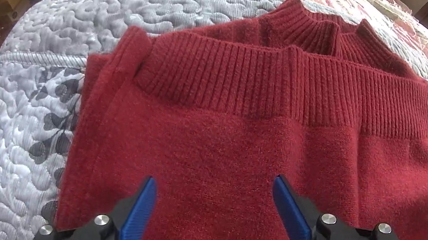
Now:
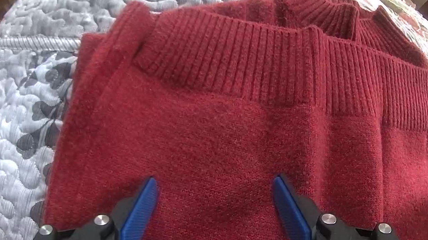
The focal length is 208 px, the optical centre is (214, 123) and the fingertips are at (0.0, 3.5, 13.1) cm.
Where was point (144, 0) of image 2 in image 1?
[143, 22]
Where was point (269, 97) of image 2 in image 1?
[250, 111]
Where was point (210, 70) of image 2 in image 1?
[199, 89]
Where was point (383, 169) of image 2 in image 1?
[360, 174]
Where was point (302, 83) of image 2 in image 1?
[279, 98]
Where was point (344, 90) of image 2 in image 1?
[321, 103]
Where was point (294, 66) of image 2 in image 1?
[273, 83]
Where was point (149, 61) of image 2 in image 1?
[147, 81]
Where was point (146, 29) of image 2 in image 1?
[144, 52]
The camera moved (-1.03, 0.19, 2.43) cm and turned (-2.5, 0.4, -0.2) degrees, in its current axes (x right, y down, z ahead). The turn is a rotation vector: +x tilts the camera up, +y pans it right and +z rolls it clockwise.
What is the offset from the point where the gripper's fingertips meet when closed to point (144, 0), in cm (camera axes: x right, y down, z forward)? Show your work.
Match in image 1: (143, 22)
Lens distortion: too large to triangulate
Estimated depth ~ 18.3 cm
Right of the camera ~ -7.3 cm
Down from the camera ~ -13.0 cm
Offset = (right, down, depth) - fingertips = (-7.3, -13.0, 18.3) - (0.0, 3.5, 13.1) = (-7.3, -16.5, 5.2) cm
Between the fingers? no
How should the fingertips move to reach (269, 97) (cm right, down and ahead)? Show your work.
Match in image 1: (250, 111)
Lens distortion: small
With the camera's turn undone = (250, 111) rotated by (2.5, -0.4, 0.2) degrees = (249, 102)
Shift in x = 249 - 269 = -20 px
Pixels from centre = 249 - 214 = 35 px
Depth = (focal length * move right - pixels from centre * move ahead) / shift = (208 * (-1.03) - 35 * 2.43) / (-20) = (-214.24 - 85.05) / (-20) = -299.29 / (-20) = 15.0 cm
Right of the camera ~ 4.1 cm
Down from the camera ~ -1.9 cm
Offset = (right, down, depth) - fingertips = (4.1, -1.9, 15.0) - (0.0, 3.5, 13.1) = (4.1, -5.4, 1.9) cm
Between the fingers? no
